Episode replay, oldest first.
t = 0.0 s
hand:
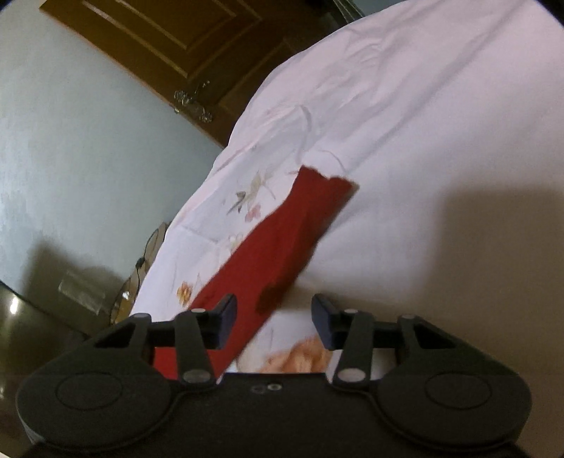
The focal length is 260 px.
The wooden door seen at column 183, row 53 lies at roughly 87.5 cm from the camera.
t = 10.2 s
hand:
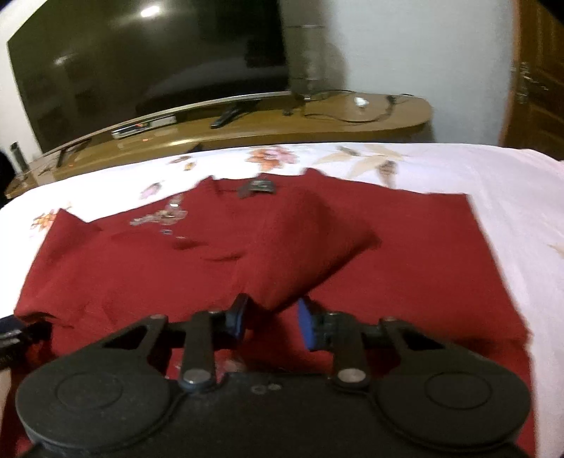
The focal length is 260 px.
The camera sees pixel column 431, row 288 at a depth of 16.8 cm.
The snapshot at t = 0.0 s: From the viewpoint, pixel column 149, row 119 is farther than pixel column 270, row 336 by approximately 83.1 cm.
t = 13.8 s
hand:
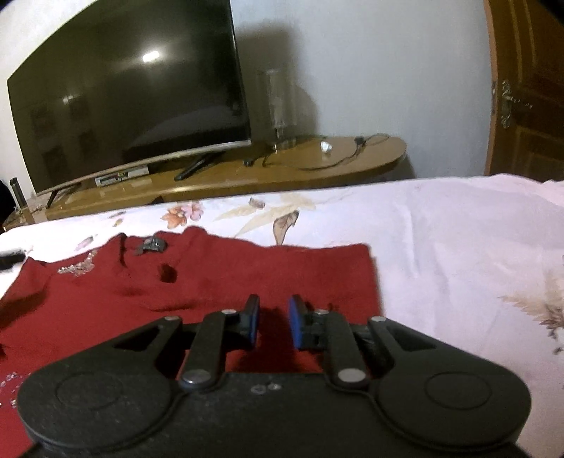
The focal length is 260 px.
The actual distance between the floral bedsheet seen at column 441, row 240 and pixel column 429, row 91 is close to 90.5 cm.
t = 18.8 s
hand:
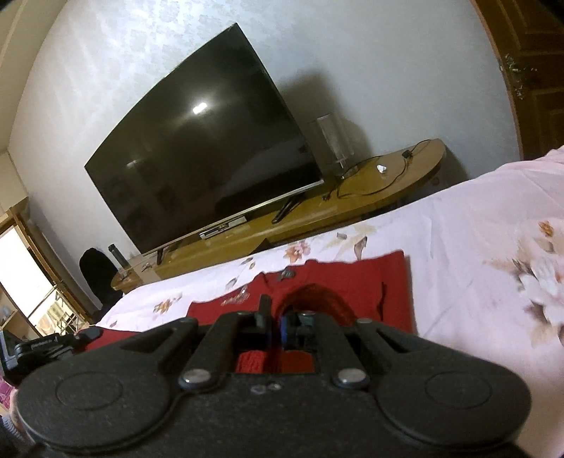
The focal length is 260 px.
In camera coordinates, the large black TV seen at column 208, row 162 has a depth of 104.7 cm.
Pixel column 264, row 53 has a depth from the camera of 95.9 cm.
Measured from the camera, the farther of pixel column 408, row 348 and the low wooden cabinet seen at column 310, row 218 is the low wooden cabinet seen at column 310, row 218.
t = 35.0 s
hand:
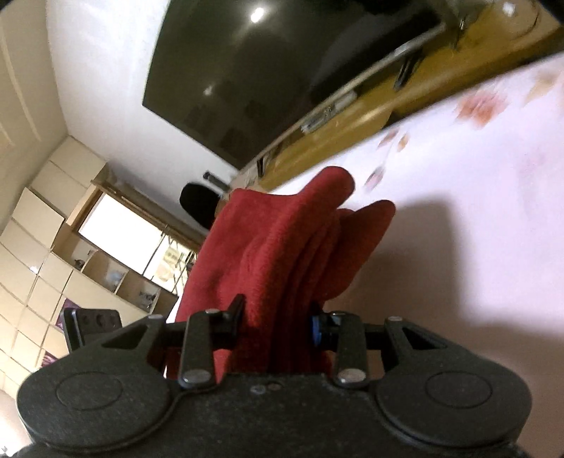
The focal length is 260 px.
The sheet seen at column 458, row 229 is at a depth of 18.5 cm.
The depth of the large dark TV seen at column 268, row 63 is 72.3 cm.
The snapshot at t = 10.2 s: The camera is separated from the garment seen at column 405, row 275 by 17.9 cm.
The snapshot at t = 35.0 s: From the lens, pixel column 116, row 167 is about 245.0 cm away.
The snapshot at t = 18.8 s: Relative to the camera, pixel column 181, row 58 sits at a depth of 102.9 cm.
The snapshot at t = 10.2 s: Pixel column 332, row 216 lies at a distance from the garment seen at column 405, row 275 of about 7.1 cm.
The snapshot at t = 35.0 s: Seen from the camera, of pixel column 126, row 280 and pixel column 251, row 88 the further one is pixel column 126, row 280.
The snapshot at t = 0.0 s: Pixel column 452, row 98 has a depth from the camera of 15.1 cm.
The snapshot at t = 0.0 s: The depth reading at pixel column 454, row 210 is 12.4 cm.
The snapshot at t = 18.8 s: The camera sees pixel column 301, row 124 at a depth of 110.3 cm.
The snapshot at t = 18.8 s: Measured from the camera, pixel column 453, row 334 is 24.0 cm away.
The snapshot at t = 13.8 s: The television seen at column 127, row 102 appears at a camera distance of 69.4 cm.
